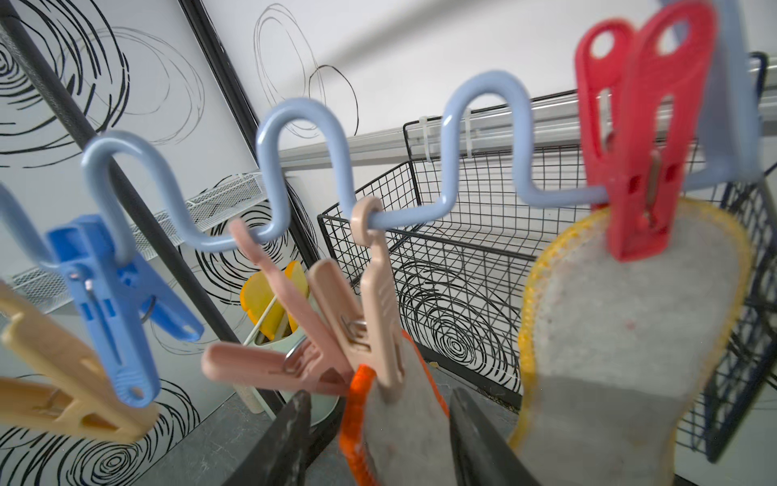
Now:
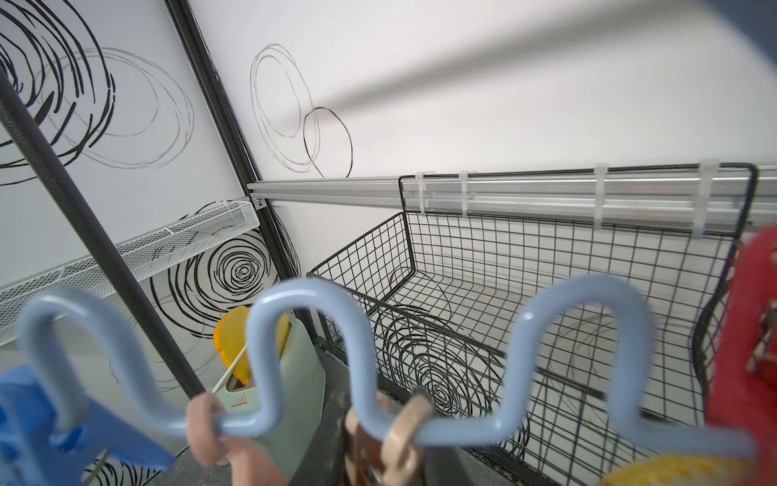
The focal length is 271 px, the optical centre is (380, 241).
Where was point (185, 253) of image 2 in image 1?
[208, 224]
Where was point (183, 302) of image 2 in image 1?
[210, 272]
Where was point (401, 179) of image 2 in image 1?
[405, 126]
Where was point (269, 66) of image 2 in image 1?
[271, 28]
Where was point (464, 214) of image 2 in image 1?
[469, 154]
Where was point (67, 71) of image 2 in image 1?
[84, 52]
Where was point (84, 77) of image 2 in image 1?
[99, 58]
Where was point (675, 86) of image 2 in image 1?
out of view
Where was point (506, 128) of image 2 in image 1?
[509, 58]
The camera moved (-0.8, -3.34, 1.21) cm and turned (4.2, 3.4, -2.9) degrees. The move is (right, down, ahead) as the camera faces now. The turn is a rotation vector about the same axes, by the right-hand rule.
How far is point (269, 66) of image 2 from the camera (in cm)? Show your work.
Match in image 1: (271, 28)
Lens distortion: small, but non-square pixels can throw off triangulation
Depth ≈ 44.7 cm
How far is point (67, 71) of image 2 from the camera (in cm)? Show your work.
Match in image 1: (84, 52)
Lens distortion: small, but non-square pixels can throw off triangulation
Depth ≈ 44.5 cm
